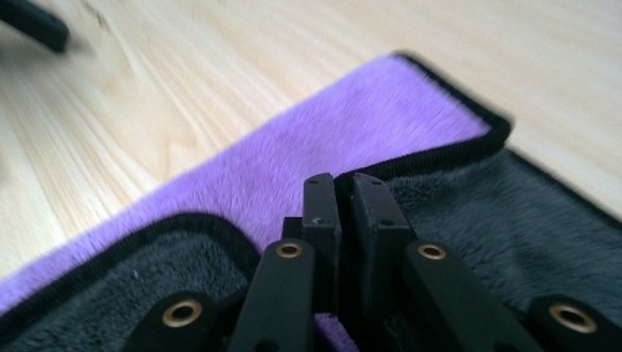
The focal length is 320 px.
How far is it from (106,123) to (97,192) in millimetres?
46

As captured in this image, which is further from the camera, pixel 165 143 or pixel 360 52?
pixel 360 52

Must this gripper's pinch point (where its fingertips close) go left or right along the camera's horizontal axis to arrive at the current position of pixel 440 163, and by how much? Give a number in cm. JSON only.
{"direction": "right", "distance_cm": 4.2}

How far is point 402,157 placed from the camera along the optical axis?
0.128m

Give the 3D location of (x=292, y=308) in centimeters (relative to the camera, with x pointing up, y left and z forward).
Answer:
(-2.2, 0.3, 5.3)

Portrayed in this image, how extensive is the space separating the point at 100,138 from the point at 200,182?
0.302 ft

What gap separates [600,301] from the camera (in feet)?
0.315

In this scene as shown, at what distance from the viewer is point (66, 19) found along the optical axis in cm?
23.3

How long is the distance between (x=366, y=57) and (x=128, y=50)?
158 millimetres

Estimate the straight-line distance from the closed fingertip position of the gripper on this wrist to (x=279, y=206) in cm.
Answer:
2.1

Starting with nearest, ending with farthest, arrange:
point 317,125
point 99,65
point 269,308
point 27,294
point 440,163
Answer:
1. point 269,308
2. point 27,294
3. point 440,163
4. point 317,125
5. point 99,65

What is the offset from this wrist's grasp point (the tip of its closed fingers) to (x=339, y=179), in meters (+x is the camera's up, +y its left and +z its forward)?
(0.005, -0.002, 0.007)

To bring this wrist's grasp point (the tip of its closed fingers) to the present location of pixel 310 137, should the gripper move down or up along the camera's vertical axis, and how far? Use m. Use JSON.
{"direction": "up", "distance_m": 0.024}

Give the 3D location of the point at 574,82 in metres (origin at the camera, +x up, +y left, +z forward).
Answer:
(0.056, -0.159, 0.191)

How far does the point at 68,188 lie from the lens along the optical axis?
15.4 cm

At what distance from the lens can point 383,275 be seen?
0.073 m

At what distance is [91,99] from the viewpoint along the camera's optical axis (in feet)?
0.615

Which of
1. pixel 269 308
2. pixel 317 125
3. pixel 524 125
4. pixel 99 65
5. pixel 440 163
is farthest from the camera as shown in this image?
pixel 99 65

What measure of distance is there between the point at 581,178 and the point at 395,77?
104 millimetres

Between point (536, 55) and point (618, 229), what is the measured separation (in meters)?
0.125

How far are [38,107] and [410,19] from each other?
0.245m

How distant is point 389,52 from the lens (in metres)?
0.209

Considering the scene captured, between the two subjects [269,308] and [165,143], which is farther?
[165,143]

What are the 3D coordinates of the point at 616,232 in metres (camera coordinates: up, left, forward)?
(-0.024, -0.129, 0.134)

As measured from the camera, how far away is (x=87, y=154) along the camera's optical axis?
0.165 metres

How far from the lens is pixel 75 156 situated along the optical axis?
6.48 inches

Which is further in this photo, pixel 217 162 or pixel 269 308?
pixel 217 162
